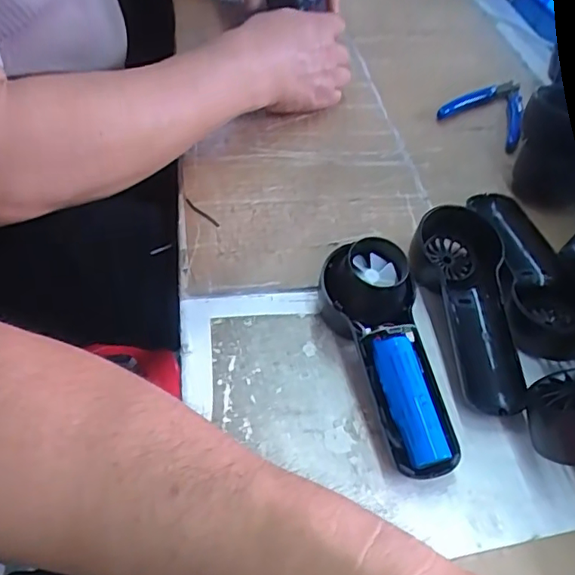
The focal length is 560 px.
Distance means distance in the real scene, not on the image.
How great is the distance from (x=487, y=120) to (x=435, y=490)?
37.5cm

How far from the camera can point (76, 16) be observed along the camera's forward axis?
1.819 feet

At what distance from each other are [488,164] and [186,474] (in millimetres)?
396

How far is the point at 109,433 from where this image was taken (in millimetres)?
240

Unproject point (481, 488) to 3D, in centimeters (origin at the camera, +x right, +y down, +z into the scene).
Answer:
(10.8, 11.3, 31.5)

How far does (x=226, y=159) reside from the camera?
1.577 ft

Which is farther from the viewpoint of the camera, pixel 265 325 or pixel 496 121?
pixel 496 121

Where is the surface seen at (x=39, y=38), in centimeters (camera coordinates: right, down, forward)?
(-24.0, -24.1, 54.5)

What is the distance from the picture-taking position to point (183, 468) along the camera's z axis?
0.237 meters

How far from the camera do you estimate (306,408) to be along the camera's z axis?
0.336 meters

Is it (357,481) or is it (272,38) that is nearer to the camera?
(357,481)

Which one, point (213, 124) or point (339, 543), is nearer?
point (339, 543)

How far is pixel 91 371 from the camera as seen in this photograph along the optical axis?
26.5 centimetres

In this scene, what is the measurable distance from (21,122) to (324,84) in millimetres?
257

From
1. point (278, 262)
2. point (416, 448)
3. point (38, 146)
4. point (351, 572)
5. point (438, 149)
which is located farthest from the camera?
point (438, 149)

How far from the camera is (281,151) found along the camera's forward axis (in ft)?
1.625

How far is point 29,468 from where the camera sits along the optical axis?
230mm

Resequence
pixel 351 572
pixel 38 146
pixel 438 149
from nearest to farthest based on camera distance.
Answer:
pixel 351 572
pixel 38 146
pixel 438 149

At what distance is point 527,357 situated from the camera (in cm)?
36.7

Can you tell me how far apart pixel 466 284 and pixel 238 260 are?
162 millimetres

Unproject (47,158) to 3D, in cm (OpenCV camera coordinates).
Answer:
(-15.6, -8.4, 36.6)

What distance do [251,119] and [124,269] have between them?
280 millimetres

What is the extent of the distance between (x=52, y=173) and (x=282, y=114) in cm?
21.6
